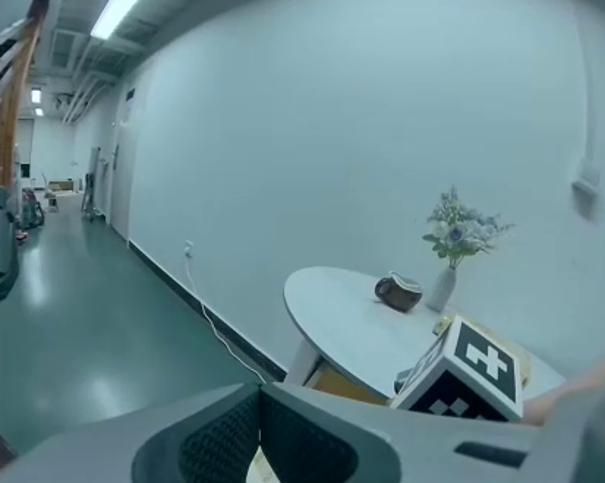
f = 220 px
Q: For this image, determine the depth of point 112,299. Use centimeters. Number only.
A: 112
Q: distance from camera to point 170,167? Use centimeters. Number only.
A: 146
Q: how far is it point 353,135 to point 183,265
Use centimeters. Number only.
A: 131
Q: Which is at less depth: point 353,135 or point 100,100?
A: point 353,135
